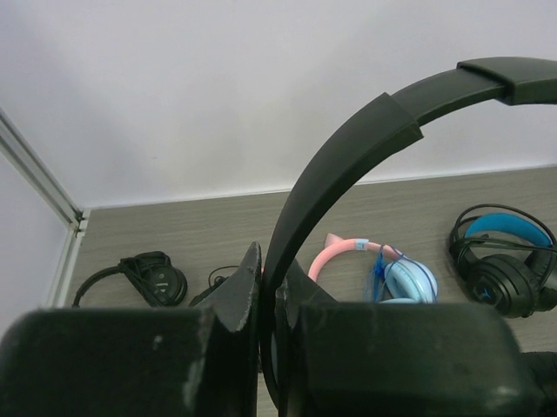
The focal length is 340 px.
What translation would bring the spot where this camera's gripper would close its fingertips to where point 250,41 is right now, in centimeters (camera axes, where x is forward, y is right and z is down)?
(34.3, -3.9, -26.4)

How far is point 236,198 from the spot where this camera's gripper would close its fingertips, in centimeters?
58.1

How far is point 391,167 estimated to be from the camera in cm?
73.3

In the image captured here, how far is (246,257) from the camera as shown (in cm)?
13.2

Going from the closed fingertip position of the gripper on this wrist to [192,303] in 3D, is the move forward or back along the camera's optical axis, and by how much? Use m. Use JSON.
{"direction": "forward", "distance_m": 0.386}

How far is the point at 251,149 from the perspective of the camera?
0.651m

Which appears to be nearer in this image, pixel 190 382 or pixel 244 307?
pixel 190 382

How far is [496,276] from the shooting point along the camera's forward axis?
0.514 m

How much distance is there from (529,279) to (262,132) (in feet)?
1.588

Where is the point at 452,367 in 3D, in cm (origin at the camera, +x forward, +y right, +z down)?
(3.1, 1.6, 1.4)

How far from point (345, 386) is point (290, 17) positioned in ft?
1.723

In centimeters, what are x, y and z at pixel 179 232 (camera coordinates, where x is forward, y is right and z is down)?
(67.1, -19.6, 4.3)

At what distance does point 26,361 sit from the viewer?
0.030m

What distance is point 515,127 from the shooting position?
684mm

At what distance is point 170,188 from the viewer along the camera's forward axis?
0.702 metres

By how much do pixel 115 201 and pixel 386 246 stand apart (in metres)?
0.549

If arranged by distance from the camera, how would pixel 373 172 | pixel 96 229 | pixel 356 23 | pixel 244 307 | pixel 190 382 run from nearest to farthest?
pixel 190 382
pixel 244 307
pixel 356 23
pixel 96 229
pixel 373 172

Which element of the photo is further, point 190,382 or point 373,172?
point 373,172

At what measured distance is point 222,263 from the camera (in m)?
0.629

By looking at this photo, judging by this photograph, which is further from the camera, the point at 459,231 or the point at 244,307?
the point at 459,231

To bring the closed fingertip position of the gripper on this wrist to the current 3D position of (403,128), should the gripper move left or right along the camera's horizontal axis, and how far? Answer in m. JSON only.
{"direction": "right", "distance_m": 0.029}

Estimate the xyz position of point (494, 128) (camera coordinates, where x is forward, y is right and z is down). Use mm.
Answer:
(679, 432, -165)

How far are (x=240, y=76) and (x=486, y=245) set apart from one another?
1.652ft

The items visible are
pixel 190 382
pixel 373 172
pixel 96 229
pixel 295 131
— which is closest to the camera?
pixel 190 382

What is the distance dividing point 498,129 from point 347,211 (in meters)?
0.345

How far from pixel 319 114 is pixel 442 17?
9.05 inches

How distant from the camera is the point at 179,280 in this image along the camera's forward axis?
1.802 feet
